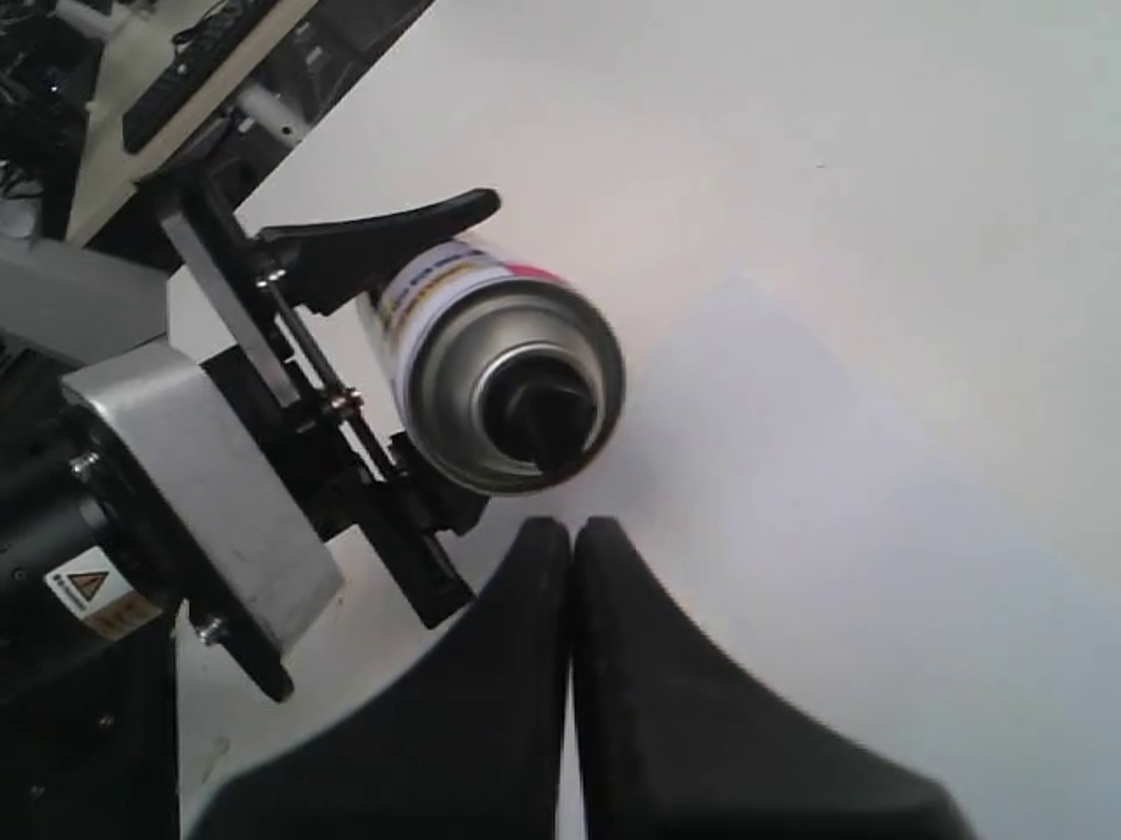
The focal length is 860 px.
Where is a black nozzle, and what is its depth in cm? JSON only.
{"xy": [538, 403], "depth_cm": 21.0}
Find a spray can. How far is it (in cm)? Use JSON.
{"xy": [500, 357], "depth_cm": 22.0}
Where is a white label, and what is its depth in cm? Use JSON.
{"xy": [88, 581], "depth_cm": 24.2}
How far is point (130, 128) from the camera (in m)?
1.46
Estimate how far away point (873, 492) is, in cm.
31.7
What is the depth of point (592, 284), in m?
0.48
